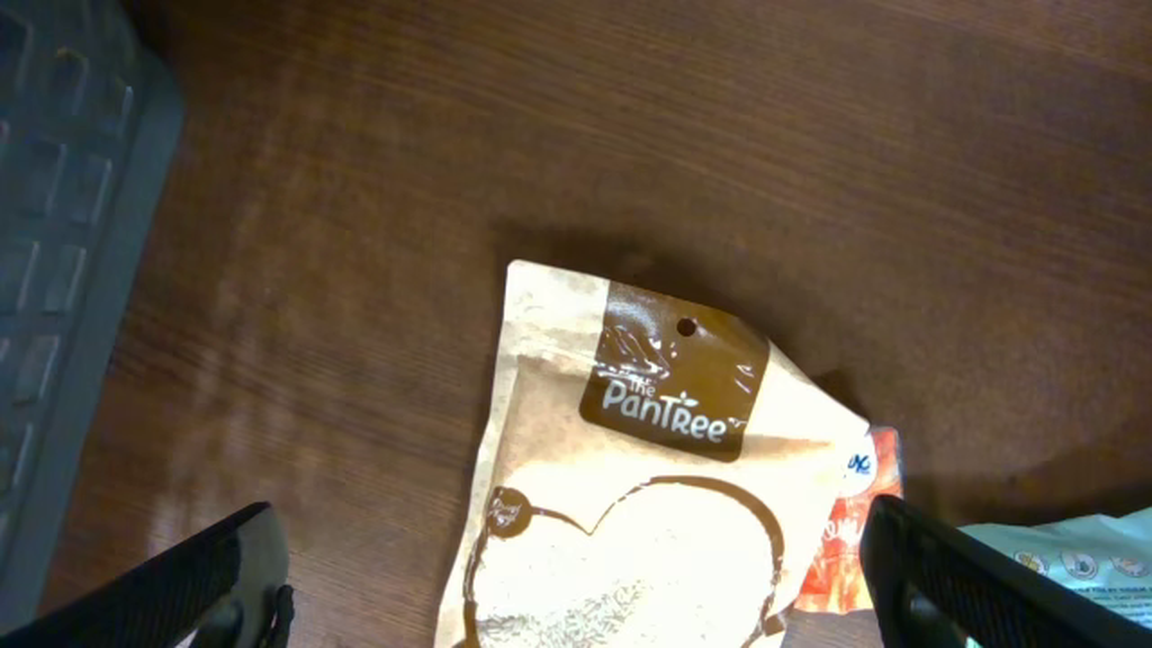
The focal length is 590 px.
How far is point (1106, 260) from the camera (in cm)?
26.7
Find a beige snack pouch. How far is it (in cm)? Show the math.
Pixel: (666, 443)
Edges: (478, 454), (824, 523)
Span in pixels = √((824 − 478)² + (523 − 454)²) = 353 px
Actual span ≈ 15.1 cm
Distance = focal length × actual span / span in pixels = 590 × 15.1 / 353 = 25.2 cm
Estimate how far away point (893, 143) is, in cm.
27.2
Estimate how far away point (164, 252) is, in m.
0.279
